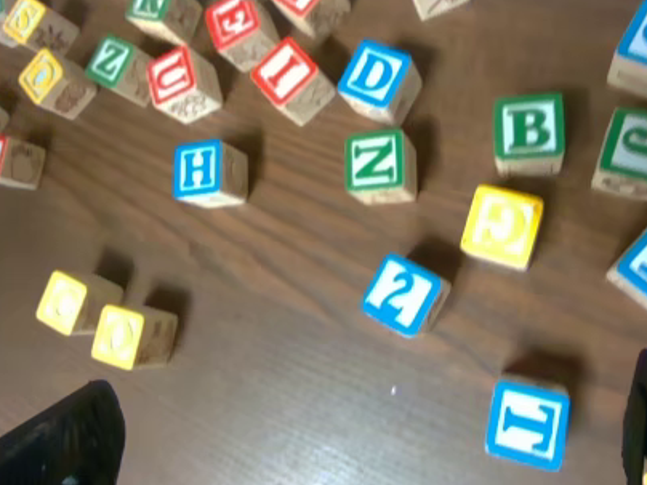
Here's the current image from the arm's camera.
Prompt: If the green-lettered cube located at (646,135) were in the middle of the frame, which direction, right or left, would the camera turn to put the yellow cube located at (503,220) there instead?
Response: left

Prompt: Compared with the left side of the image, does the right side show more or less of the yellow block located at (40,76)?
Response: less

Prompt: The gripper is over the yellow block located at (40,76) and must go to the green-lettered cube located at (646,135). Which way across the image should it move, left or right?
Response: right

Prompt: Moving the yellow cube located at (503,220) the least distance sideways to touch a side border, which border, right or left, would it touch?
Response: right

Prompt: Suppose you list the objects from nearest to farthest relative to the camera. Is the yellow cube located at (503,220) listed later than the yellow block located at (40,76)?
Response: no

